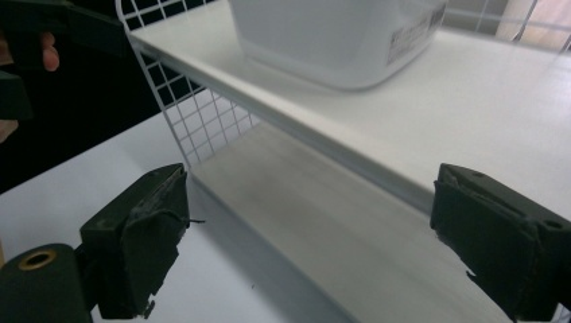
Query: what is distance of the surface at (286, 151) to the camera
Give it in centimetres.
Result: 41 centimeters
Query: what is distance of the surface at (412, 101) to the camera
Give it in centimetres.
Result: 16 centimeters
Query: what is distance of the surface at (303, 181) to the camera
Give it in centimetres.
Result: 37 centimeters
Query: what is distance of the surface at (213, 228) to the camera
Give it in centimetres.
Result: 35 centimeters
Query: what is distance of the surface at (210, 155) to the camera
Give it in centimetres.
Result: 42 centimeters
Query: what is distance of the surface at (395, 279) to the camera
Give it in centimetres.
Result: 27 centimeters
